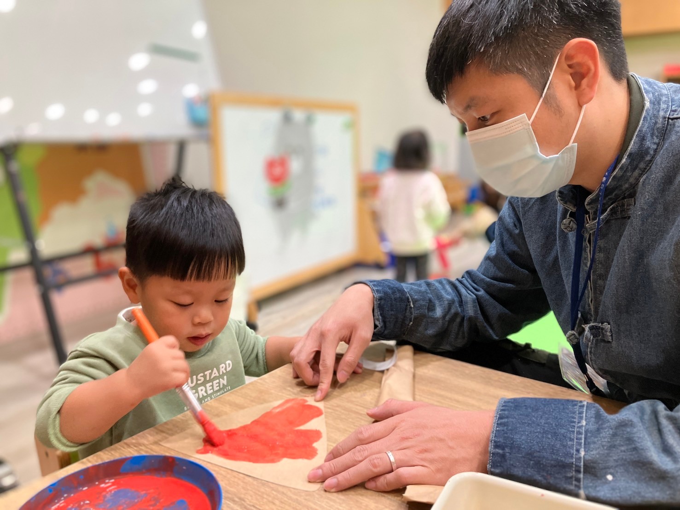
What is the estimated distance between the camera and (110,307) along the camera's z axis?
3432 mm

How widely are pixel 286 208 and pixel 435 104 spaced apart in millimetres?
2423

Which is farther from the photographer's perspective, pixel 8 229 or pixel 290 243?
pixel 290 243

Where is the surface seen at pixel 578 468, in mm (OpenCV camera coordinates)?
(242, 216, 542)

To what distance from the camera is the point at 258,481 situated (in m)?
0.59

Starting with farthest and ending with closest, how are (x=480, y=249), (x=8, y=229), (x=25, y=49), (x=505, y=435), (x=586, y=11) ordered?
(x=480, y=249) > (x=8, y=229) > (x=25, y=49) > (x=586, y=11) > (x=505, y=435)

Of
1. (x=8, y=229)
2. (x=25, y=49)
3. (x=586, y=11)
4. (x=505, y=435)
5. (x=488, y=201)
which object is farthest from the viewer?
(x=488, y=201)

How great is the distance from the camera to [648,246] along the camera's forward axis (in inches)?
26.7

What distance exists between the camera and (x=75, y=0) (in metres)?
2.51

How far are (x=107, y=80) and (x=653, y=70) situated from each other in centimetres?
257

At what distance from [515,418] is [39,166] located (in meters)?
3.05

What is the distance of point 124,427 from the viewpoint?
0.77 m

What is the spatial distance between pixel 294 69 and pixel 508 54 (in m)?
4.15

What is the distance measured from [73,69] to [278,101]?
1119mm

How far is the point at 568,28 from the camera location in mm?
699

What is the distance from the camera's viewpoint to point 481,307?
97cm

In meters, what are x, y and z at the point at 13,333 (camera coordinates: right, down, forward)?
(-1.79, 0.43, 2.93)

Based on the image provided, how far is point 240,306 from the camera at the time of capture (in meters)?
1.71

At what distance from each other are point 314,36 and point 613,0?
414cm

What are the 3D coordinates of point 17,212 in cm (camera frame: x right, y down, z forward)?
(-148, -19, 246)

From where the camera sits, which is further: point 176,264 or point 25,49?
point 25,49

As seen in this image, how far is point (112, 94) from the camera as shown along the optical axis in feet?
8.56

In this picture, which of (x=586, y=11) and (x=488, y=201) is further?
(x=488, y=201)
